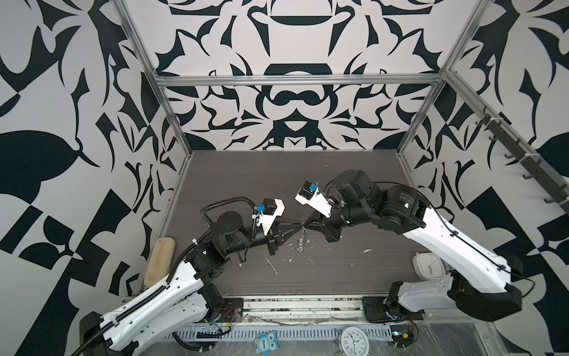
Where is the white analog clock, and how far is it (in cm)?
(351, 340), 66.9 cm
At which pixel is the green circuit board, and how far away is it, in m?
(402, 335), 0.711 m
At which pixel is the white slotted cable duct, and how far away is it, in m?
(236, 332), 0.715 m
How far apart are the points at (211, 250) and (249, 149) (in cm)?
79.5
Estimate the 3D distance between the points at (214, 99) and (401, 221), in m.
0.929
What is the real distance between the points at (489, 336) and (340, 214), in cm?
69.5
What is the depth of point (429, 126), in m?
1.043
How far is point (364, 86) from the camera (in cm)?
99.7
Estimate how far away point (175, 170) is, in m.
1.170
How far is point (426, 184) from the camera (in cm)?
106.3
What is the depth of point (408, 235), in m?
0.427
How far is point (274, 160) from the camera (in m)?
1.235
